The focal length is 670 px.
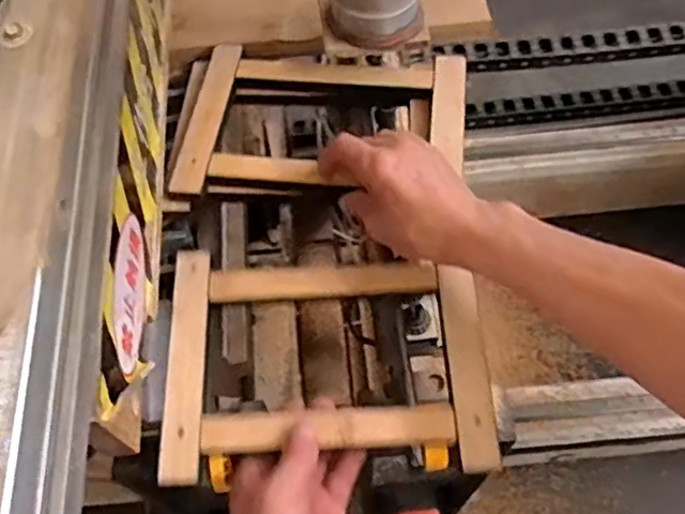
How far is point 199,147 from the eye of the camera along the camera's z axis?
0.570 metres

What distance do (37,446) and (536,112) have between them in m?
1.747

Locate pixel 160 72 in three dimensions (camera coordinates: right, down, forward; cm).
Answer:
(-14.8, -14.9, 53.7)

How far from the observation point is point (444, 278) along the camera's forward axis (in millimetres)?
529

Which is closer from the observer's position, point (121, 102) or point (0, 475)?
point (0, 475)

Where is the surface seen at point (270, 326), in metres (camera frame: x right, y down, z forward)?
(-0.112, 0.107, 1.035)

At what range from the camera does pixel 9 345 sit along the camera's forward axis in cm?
26.7

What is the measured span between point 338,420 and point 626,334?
0.200m

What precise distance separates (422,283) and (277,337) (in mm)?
548

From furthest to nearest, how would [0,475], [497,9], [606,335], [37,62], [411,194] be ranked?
[497,9] > [411,194] > [606,335] > [37,62] > [0,475]

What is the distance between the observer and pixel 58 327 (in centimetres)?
30.1

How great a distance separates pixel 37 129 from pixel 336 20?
13.40 inches

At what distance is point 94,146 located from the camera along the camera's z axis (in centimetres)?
37.2

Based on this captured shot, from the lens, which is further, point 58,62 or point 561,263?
point 561,263

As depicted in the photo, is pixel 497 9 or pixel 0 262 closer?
pixel 0 262

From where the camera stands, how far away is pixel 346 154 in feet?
1.636

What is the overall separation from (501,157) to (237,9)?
97.9cm

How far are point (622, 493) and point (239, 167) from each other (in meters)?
1.246

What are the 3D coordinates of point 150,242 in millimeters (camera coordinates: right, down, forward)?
(-134, -10, 462)

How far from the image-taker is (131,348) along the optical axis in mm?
398

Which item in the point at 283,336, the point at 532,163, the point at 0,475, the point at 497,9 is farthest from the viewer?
the point at 497,9

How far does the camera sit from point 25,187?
292 mm

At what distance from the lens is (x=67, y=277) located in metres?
0.317
